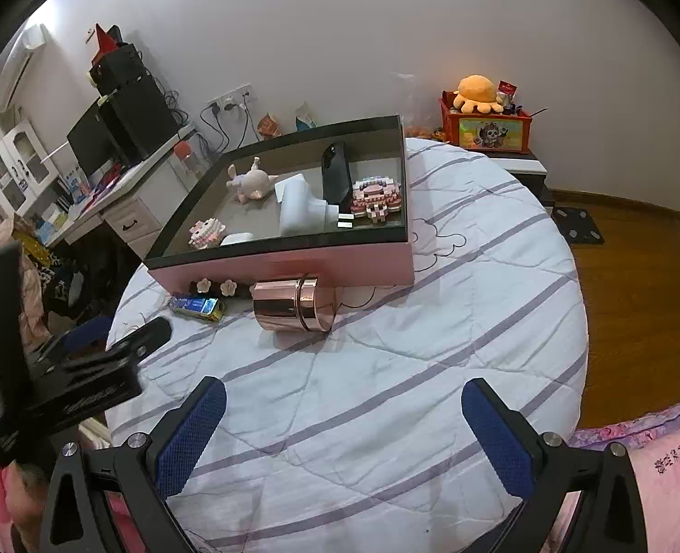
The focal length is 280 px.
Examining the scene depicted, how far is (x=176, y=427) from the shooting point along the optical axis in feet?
0.221

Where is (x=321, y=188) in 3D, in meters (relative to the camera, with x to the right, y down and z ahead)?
(-0.022, -0.109, 0.340)

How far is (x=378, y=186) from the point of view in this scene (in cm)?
26.7

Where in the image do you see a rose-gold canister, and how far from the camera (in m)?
[292,304], 0.194 m

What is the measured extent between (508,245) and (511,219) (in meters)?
0.039

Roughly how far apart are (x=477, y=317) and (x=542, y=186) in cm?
97.1

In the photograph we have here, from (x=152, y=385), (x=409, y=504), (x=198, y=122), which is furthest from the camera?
(x=198, y=122)

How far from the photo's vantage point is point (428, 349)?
0.598 ft

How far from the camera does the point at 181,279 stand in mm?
267

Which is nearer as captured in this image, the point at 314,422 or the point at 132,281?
the point at 314,422

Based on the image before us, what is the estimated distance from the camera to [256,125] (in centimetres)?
114.4

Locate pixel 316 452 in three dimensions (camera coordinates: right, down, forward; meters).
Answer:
(-0.015, 0.111, 0.154)

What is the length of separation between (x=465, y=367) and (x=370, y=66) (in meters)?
1.157

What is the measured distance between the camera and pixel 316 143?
1.213 feet

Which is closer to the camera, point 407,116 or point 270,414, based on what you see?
point 270,414

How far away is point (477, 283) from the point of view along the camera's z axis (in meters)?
0.204

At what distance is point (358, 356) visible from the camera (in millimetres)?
193

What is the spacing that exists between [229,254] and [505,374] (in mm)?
232
